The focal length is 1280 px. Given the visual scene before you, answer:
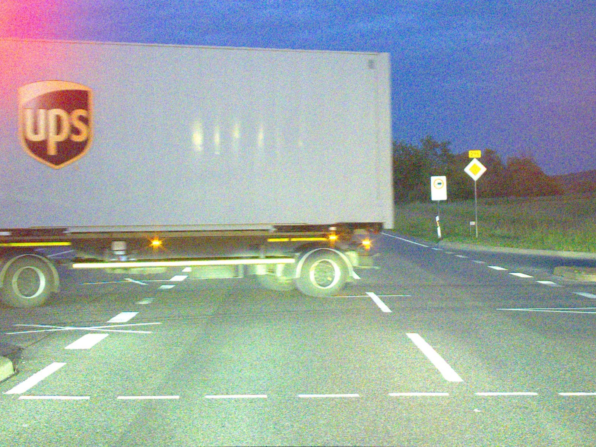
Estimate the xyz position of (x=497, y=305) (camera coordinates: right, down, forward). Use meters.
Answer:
(3.01, 1.23, 19.25)

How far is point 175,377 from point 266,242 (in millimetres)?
9553

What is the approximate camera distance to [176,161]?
767 inches

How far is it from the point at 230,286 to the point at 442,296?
14.4ft

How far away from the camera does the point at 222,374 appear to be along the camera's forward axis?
1139cm

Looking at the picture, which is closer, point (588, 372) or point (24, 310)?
point (588, 372)

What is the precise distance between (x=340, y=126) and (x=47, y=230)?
4.90m

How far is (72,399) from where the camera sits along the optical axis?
9816mm

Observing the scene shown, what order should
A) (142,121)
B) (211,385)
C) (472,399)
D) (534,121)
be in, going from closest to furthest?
(472,399), (211,385), (142,121), (534,121)

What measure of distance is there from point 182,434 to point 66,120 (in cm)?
1117

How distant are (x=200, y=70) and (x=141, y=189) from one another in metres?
2.06

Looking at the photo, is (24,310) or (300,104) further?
(300,104)

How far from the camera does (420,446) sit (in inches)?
316

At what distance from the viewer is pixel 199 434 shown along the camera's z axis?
330 inches

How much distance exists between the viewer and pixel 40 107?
1878cm

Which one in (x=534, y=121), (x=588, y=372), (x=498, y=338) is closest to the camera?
(x=588, y=372)

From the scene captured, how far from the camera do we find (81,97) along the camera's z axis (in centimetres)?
1905

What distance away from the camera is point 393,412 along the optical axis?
9.30 metres

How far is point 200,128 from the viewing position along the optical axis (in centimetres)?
1963

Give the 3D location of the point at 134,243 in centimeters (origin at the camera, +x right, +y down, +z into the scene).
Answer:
(-256, 32, 2000)

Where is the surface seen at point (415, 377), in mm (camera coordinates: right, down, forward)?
(1029, 1338, 11203)

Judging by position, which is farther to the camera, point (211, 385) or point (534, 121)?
point (534, 121)

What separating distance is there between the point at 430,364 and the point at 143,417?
370 centimetres
